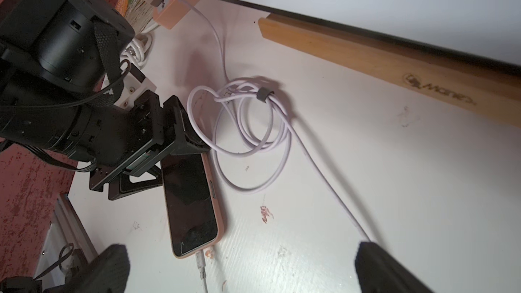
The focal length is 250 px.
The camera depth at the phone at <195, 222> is 293 millimeters.
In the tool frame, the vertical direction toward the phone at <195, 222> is down.
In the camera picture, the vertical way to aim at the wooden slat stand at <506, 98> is up.
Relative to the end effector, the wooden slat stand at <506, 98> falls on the right.
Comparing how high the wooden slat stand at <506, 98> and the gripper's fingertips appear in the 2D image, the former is higher.
